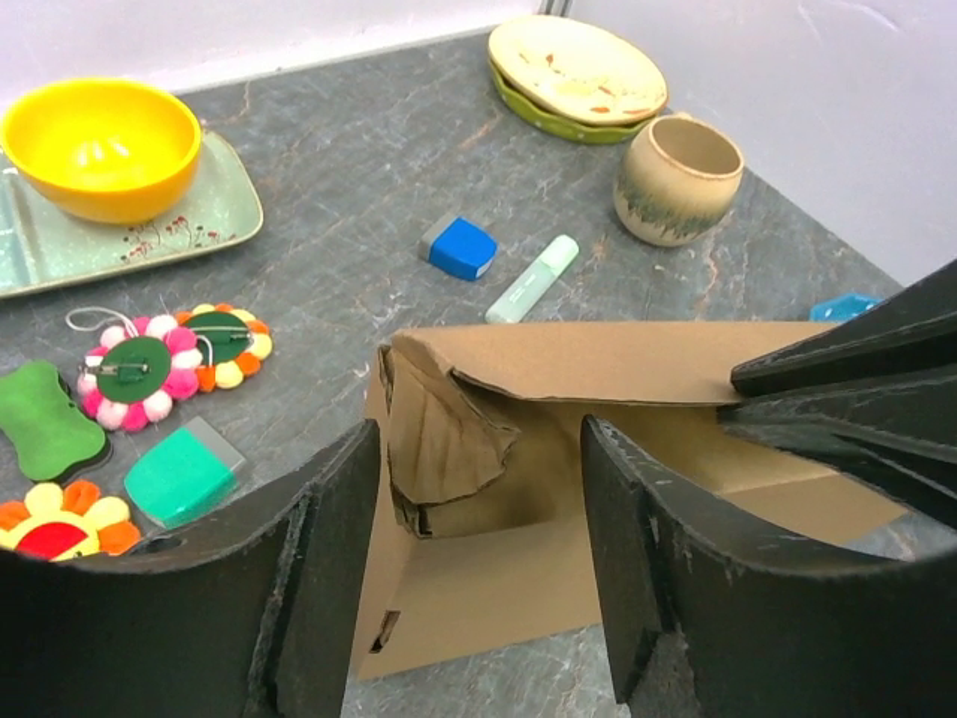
**Question:** With columns numbered from the left edge, is the column shift that would bring the tan mug to the centre negative or positive?
**Answer:** negative

**Question:** If each half of the frame held a separate inventory, which half's inventory, left or right, would contain the tan mug?
**Answer:** right

